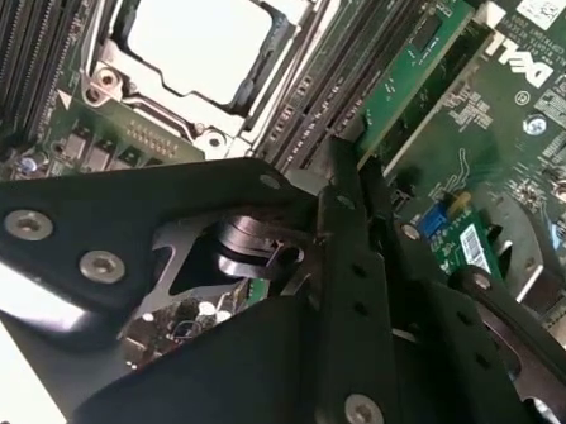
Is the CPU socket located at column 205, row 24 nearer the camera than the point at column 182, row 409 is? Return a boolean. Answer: false
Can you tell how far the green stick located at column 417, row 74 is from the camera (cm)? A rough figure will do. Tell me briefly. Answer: Somewhere near 15 centimeters.
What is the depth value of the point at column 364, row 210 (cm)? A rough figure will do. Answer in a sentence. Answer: The camera is 13 centimeters from the point at column 364, row 210.
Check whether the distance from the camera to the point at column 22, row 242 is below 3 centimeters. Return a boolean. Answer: false
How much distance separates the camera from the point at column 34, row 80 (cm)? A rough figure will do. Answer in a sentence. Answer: It's roughly 20 centimeters from the lens.
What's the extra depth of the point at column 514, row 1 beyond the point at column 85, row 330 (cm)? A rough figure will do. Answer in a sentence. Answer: The point at column 514, row 1 is 9 centimeters farther back.
